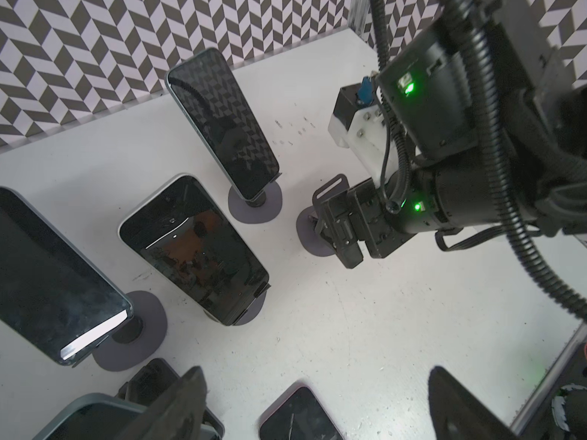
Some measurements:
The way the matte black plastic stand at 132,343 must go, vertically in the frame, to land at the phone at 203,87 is up.
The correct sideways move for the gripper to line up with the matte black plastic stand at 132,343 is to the left.
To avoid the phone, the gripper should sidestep right.
